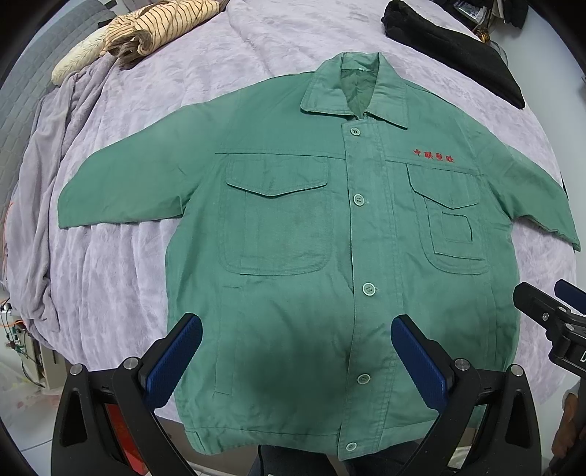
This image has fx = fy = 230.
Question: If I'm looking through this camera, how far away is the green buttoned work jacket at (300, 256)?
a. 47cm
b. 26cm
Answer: b

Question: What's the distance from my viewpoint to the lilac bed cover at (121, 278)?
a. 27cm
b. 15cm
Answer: a

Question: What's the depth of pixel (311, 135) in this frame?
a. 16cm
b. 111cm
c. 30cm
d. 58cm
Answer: c

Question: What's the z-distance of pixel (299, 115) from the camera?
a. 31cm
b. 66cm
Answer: a

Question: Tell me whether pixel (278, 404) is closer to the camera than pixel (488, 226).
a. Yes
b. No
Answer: a

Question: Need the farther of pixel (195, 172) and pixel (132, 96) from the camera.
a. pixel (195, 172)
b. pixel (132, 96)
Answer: b

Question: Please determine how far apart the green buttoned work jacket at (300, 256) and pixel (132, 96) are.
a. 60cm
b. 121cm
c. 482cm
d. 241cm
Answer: a

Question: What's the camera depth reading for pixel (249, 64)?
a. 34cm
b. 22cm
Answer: a

